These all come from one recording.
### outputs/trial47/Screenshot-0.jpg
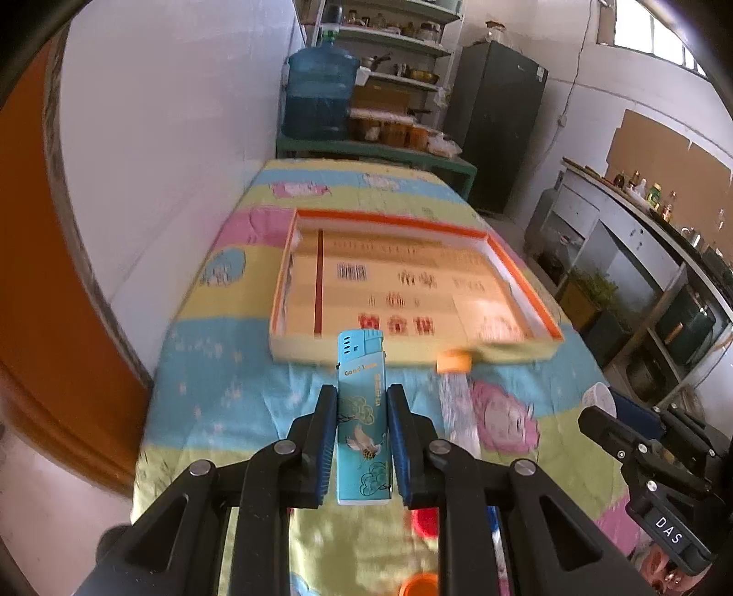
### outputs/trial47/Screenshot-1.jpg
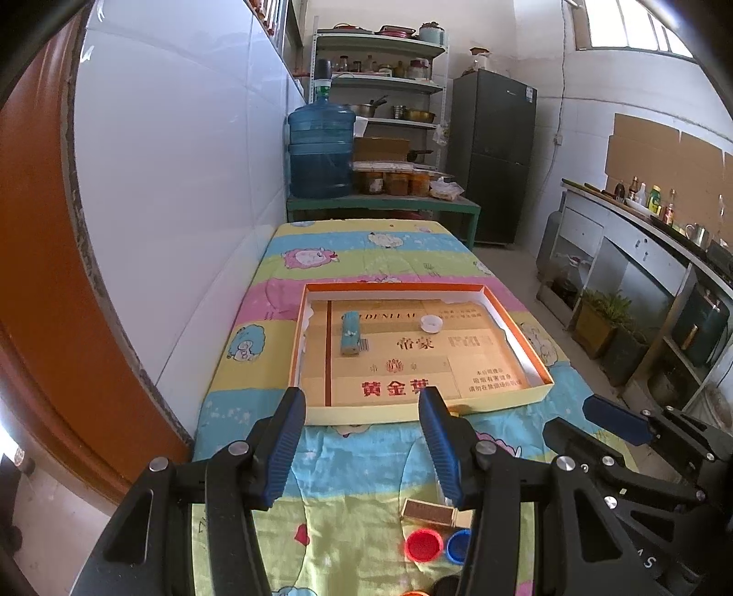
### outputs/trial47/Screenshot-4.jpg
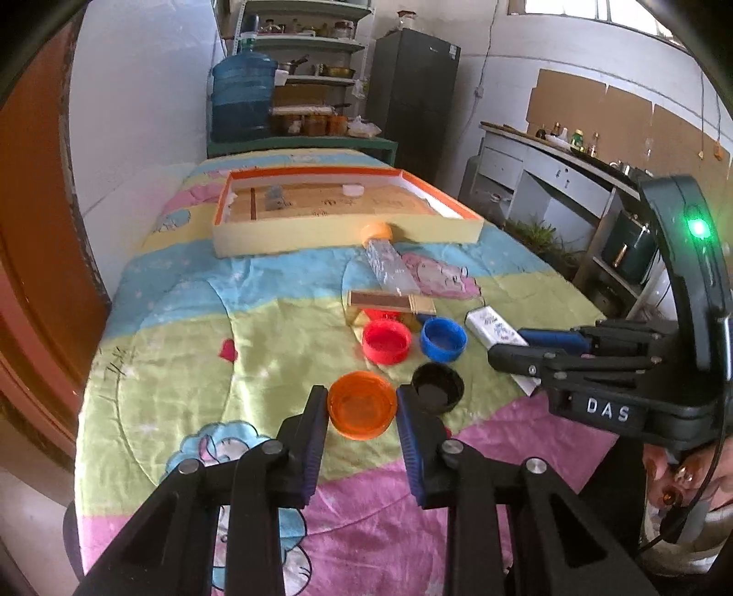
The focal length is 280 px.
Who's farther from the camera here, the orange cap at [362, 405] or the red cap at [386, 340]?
I think the red cap.
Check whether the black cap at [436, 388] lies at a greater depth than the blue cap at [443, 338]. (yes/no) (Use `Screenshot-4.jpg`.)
No
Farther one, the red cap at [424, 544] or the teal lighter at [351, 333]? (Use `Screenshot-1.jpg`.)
It would be the teal lighter.
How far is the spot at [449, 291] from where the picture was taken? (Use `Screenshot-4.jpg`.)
I'd say 23.6 cm.
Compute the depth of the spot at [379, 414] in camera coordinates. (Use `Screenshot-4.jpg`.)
Depth: 12.0 cm.
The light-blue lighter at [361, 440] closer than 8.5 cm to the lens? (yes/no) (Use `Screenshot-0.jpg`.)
No
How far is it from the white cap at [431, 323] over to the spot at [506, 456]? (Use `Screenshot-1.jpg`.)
About 31.9 cm.
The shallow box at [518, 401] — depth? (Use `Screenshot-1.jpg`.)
The depth is 28.0 cm.
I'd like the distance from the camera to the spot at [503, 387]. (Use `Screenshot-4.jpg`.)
Close to 16.4 cm.
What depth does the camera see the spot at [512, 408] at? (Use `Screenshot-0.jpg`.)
Approximately 22.2 cm.
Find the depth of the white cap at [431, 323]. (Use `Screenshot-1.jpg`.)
38.3 cm from the camera.
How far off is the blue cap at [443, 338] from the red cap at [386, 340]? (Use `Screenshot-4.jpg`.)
I get 4.0 cm.
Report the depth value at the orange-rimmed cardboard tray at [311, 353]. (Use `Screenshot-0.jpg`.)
I'd estimate 21.5 cm.
